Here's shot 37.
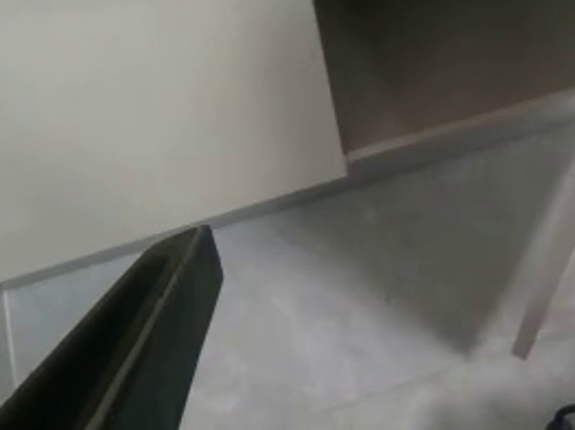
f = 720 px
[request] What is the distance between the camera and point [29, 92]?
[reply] Roughly 600 mm
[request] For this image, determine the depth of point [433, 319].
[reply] Roughly 829 mm
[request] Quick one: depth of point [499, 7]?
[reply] Roughly 859 mm
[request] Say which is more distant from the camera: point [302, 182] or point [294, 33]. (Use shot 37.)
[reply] Point [302, 182]
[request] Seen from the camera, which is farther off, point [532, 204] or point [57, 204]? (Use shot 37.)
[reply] Point [532, 204]
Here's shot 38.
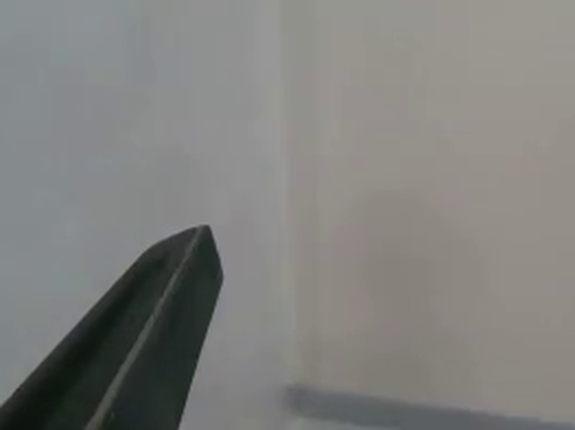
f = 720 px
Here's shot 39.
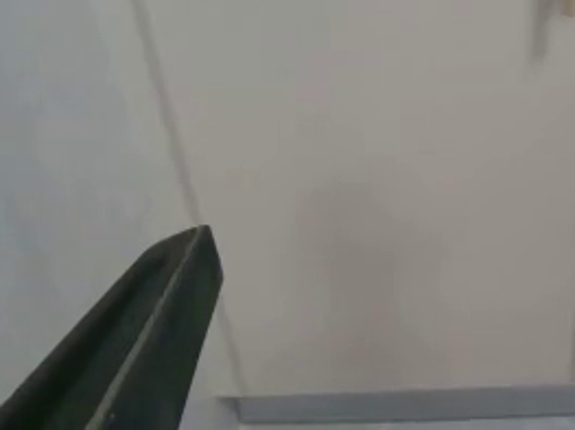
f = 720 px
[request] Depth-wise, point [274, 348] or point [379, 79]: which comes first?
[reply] Point [379, 79]
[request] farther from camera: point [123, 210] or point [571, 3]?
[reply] Point [123, 210]
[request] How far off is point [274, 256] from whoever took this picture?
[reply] Roughly 762 mm
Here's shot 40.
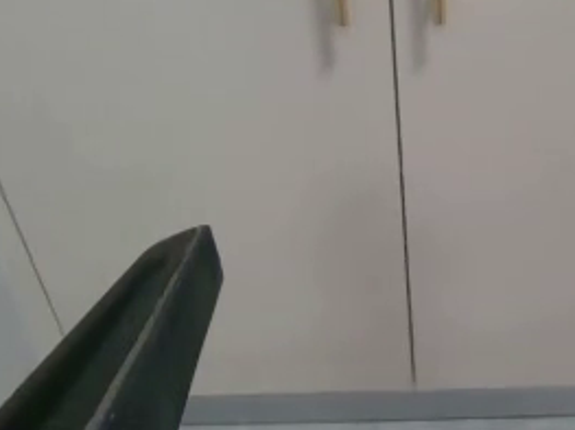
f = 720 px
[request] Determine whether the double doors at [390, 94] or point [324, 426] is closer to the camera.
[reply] The double doors at [390, 94]
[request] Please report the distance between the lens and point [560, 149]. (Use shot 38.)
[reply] Roughly 643 mm
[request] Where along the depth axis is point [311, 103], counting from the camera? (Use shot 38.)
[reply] Roughly 700 mm
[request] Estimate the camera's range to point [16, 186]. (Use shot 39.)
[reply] Roughly 555 mm
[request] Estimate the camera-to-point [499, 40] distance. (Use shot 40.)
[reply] Roughly 613 mm
